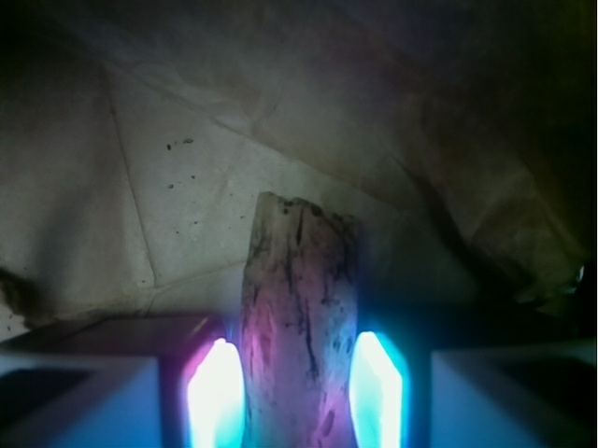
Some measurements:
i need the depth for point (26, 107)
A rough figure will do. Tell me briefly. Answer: Roughly 6 cm.
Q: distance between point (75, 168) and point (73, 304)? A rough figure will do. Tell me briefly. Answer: That's roughly 3 cm.
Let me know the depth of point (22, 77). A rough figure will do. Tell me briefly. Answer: The depth is 6 cm.
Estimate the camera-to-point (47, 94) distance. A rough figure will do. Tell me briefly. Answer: The camera is 6 cm from point (47, 94).
